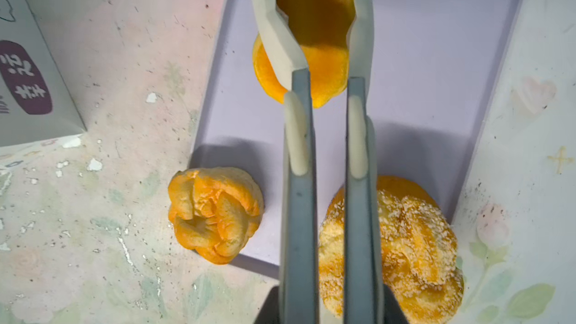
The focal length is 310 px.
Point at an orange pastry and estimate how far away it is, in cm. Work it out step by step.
Location: (216, 209)
Opposite edges: (215, 168), (216, 263)
Apparent size = √((216 - 215)² + (263 - 168)²) = 95 px
True size ≈ 8.4 cm
Depth = focal length × true size / apparent size = 310 × 8.4 / 95 = 27.4 cm
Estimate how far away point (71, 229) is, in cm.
34.2
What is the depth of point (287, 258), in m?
0.072
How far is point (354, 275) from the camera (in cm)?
7.4
